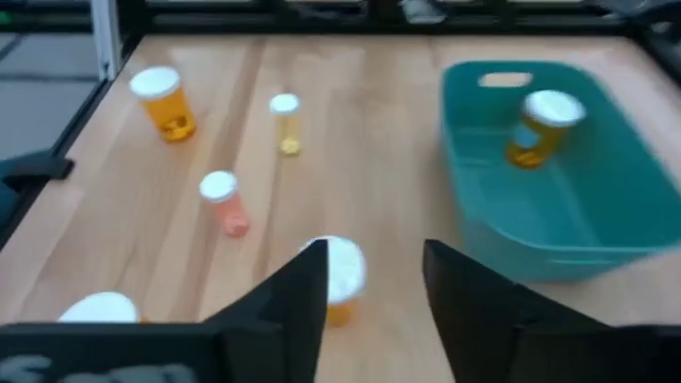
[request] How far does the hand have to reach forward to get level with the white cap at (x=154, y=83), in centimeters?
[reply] The axial distance from the jaws to the white cap at (x=154, y=83) is 25.1 cm.
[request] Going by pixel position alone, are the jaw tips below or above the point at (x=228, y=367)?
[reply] The jaw tips appear above the point at (x=228, y=367) in the photo.
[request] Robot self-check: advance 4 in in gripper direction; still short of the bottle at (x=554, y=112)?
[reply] Yes.
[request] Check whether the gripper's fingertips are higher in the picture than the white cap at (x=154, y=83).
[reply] No.
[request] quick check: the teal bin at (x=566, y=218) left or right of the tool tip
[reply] With the gripper as reference, the teal bin at (x=566, y=218) sits to the right.
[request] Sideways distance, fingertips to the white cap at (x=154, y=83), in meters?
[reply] The arm's lateral step to align the jaws with the white cap at (x=154, y=83) is 0.193 m to the left.
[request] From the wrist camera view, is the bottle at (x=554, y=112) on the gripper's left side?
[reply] No.
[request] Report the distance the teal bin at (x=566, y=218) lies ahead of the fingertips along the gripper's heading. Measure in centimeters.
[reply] Along the tool axis, the teal bin at (x=566, y=218) sits beyond the tool tip by 18.7 cm.
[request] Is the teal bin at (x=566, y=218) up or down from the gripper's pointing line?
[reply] To aim directly at the teal bin at (x=566, y=218), the end effector must shift, in its own frame, down.
